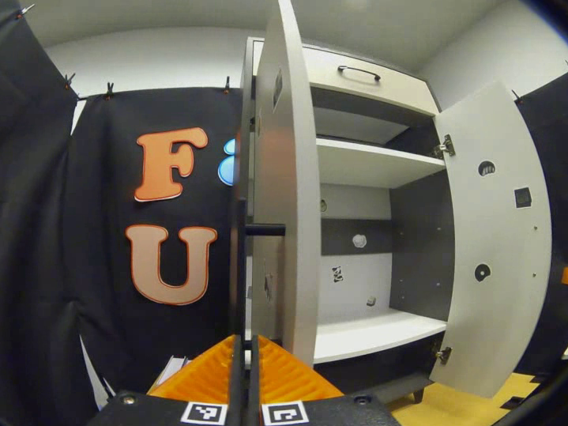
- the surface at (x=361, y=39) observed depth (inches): 13.1
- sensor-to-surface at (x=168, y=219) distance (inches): 8.2
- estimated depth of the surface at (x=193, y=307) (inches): 8.0
